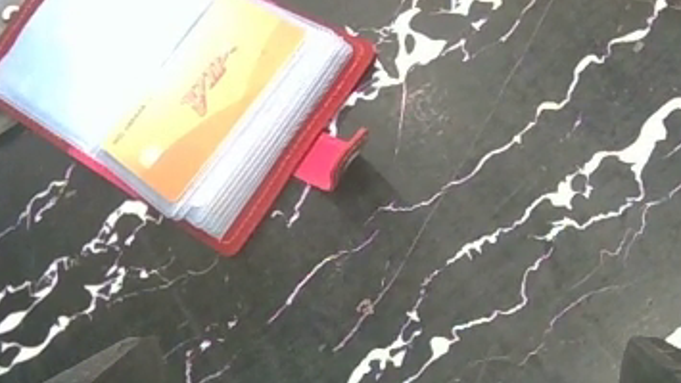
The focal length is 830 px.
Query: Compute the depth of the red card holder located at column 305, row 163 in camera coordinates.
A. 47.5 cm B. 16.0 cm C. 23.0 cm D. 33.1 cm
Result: D. 33.1 cm
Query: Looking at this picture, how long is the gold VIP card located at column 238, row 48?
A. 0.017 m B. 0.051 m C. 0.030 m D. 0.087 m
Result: D. 0.087 m
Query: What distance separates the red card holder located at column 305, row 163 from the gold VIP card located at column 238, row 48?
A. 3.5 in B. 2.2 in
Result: B. 2.2 in
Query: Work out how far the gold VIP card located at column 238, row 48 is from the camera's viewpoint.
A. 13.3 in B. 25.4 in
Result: A. 13.3 in
